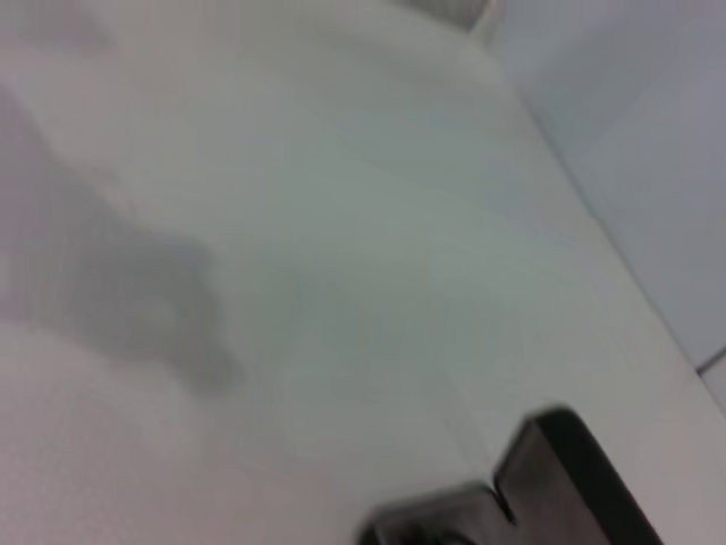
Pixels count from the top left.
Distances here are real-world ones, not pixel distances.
[INFO] the spot at column 504, row 228 ↔ the spot at column 313, row 48 distance: 0.187 meters
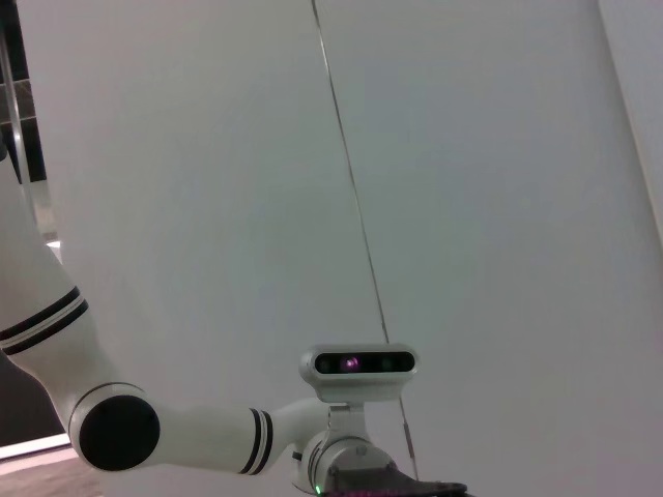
[INFO] the spot at column 607, row 350 ↔ the spot at column 559, row 132 distance: 0.292 meters
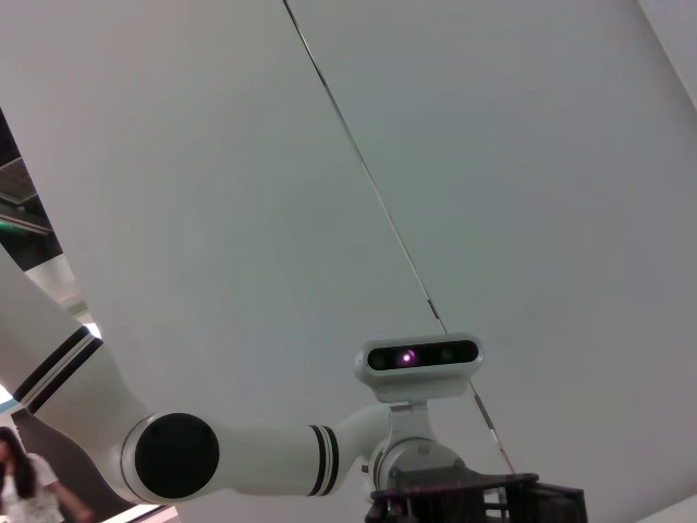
[INFO] the spot at column 658, row 177 ↔ the spot at column 508, row 94 distance: 0.199 meters
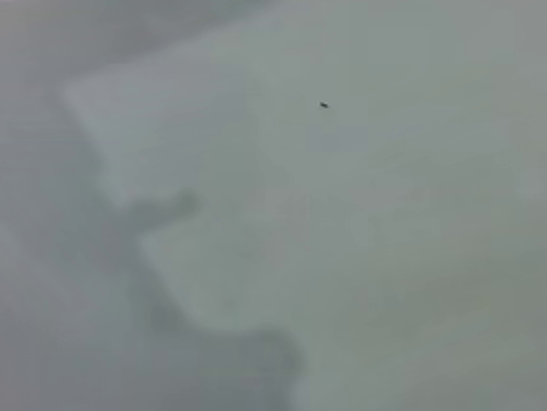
[INFO] the spot at column 172, row 107 ↔ the spot at column 212, row 168 distance: 0.027 meters
